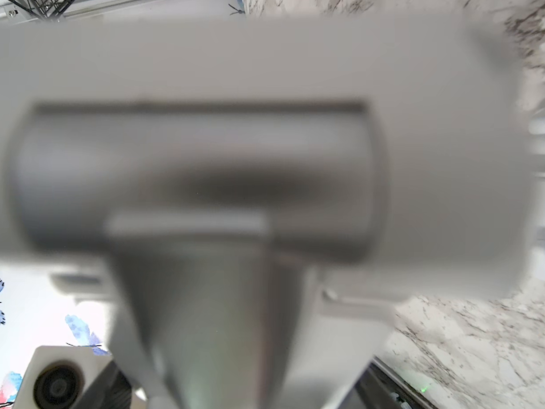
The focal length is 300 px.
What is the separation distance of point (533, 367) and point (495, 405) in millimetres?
81

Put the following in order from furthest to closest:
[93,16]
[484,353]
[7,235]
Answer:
[93,16], [484,353], [7,235]

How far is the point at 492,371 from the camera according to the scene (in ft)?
1.111

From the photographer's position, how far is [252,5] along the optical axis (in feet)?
1.833

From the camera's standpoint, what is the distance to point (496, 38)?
23.9cm

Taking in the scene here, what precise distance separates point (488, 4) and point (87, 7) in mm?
623

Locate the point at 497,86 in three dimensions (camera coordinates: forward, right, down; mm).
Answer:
(48, 31, -15)

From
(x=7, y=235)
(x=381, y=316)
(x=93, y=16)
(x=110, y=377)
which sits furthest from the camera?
(x=93, y=16)

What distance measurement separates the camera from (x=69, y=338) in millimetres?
589

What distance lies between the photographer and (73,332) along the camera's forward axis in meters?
0.591

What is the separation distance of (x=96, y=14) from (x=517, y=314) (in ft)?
2.456

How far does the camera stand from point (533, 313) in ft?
0.928

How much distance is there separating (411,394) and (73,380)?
1.638 feet

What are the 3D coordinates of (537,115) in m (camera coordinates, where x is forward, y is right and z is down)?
(0.232, 0.174, -0.055)

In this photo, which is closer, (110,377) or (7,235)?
(7,235)

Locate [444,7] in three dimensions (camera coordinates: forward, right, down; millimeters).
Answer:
(264, 133, -146)

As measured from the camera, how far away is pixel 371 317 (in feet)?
0.196

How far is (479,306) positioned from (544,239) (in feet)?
0.404

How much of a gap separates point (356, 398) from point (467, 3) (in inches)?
10.85

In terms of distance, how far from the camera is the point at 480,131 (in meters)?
0.044

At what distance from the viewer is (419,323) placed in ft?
1.372

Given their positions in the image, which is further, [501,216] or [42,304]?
[42,304]
